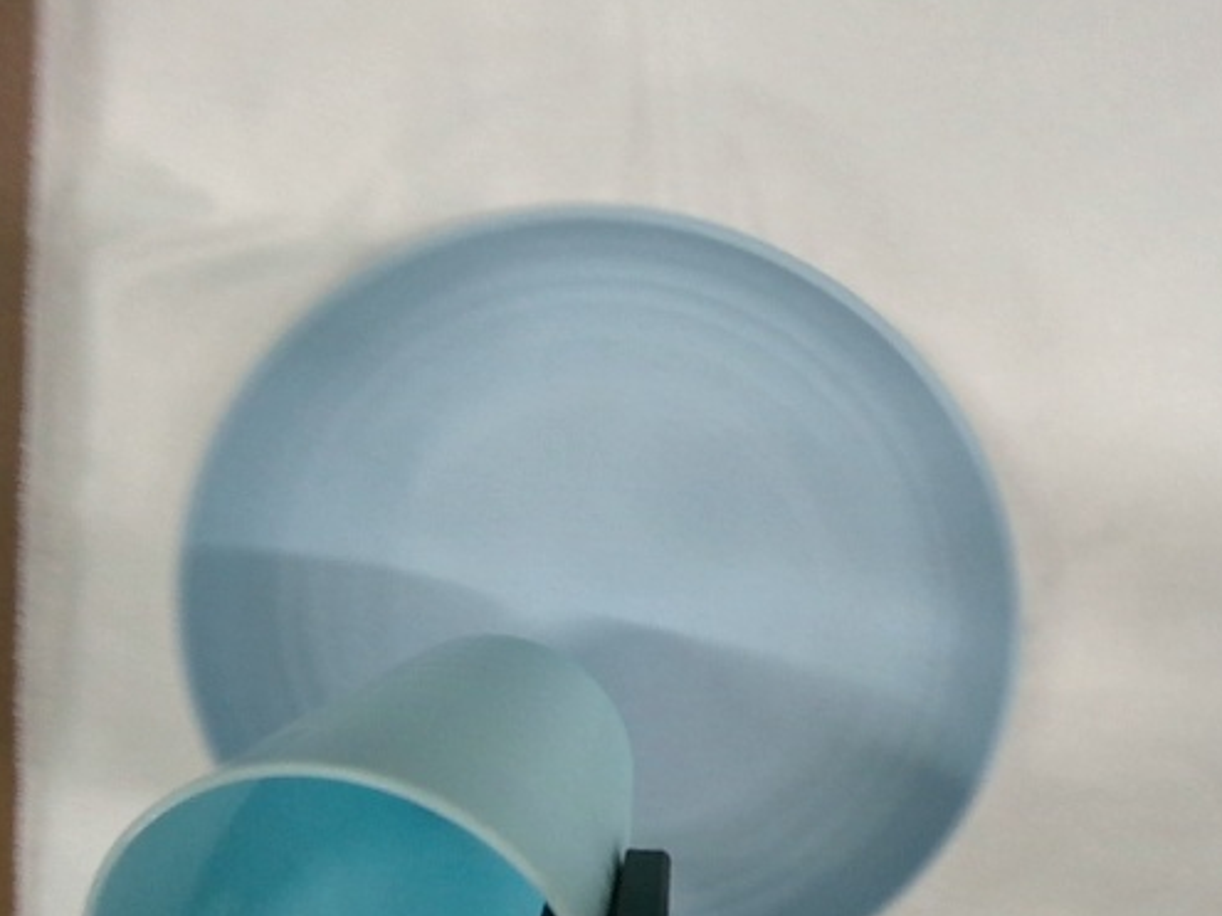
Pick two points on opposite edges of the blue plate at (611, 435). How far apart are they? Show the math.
Real size ≈ 20.2 cm
Edge pixels: (237, 400), (1004, 702)
Size in the image = √((1004 - 237)² + (702 - 400)²) = 824 px
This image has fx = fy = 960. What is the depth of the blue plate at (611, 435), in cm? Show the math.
Distance = focal length · real size / size in the image = 960 · 20.2 / 824 = 23.5 cm
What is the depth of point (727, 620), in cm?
23.9
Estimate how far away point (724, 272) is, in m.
0.22
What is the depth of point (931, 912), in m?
0.27
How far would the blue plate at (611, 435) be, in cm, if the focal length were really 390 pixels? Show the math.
Distance = focal length · real size / size in the image = 390 · 20.2 / 824 = 9.6 cm
